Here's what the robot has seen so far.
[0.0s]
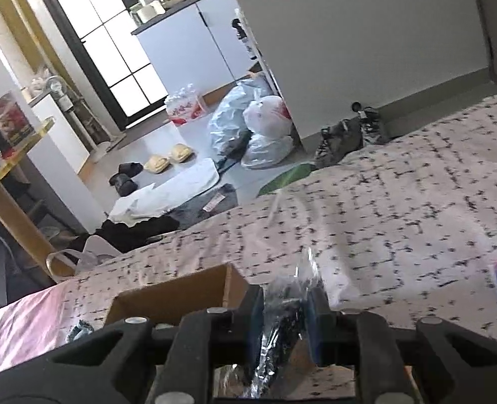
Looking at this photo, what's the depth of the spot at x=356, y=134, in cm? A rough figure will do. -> Looks like 136 cm.
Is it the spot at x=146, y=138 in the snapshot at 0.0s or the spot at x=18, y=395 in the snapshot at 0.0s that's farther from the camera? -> That would be the spot at x=146, y=138 in the snapshot at 0.0s.
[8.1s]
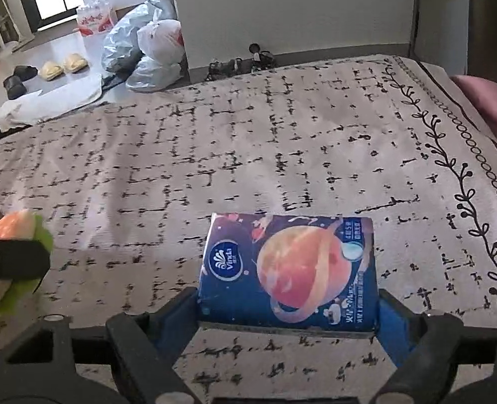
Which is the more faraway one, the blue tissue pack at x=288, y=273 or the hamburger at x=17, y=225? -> The hamburger is more distant.
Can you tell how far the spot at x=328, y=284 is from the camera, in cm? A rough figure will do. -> Depth: 12 cm.
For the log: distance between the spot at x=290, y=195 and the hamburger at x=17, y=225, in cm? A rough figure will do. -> Best guess: 21 cm.
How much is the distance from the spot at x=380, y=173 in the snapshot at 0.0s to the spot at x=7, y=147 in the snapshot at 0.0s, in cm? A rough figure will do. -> Roughly 86 cm in a straight line.
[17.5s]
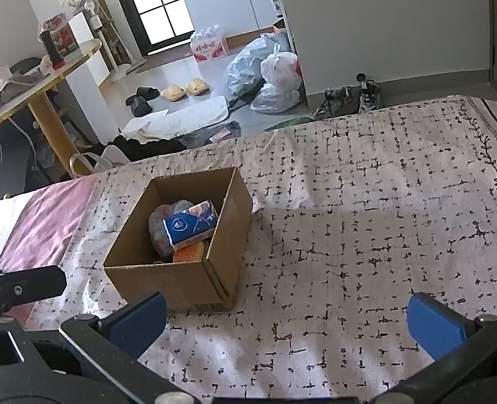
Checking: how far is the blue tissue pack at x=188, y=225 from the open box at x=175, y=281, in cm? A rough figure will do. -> I get 9 cm.
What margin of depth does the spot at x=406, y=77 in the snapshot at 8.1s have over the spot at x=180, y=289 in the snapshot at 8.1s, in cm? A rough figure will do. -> About 13 cm further away.
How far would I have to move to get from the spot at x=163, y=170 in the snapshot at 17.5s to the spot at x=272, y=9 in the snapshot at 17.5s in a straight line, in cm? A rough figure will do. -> ~219 cm
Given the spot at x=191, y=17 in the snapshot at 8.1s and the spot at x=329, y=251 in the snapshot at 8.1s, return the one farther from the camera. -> The spot at x=191, y=17 in the snapshot at 8.1s is further.
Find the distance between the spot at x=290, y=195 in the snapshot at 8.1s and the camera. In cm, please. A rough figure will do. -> Close to 31 cm.
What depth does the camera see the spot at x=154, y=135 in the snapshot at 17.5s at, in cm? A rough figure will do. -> Roughly 195 cm from the viewpoint.
